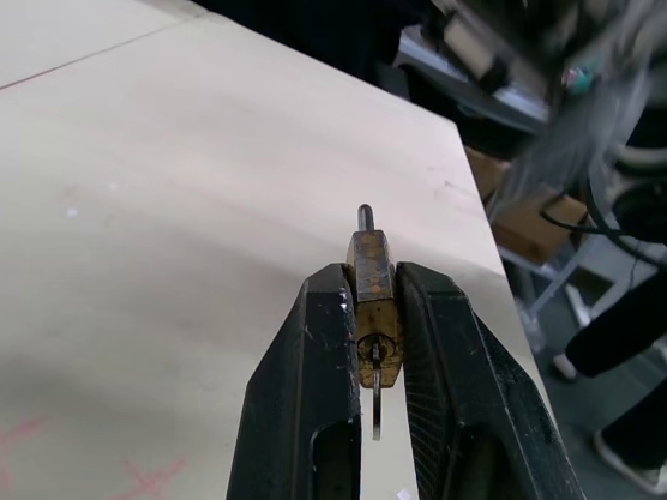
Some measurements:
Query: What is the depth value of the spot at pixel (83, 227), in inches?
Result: 9.1 in
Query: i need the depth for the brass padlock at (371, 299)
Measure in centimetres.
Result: 8.7 cm
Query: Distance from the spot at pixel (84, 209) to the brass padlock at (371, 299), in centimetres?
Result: 20.6 cm
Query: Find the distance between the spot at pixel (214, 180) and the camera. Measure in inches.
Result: 12.2 in
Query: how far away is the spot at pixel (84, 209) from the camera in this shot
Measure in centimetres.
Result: 24.1 cm
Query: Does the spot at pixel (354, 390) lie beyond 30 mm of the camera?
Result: yep
